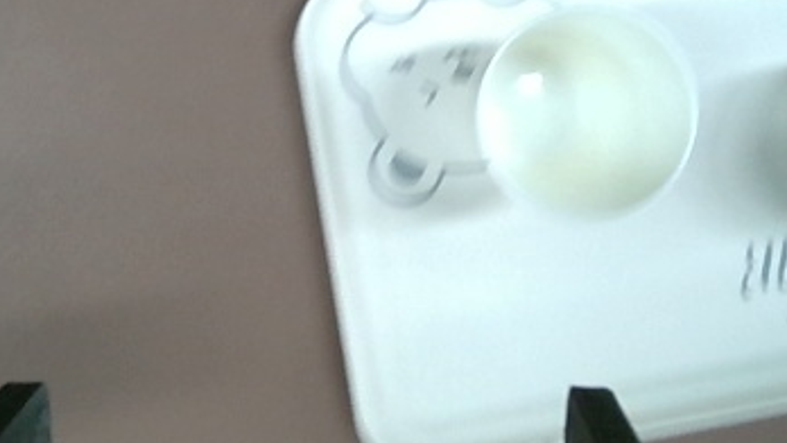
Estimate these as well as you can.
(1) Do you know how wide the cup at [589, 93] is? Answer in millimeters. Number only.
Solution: 88
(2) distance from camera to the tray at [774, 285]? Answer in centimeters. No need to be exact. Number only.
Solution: 39
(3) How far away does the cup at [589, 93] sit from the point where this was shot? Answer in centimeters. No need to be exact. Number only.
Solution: 38
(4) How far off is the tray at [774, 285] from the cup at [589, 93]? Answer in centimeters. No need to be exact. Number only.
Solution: 12
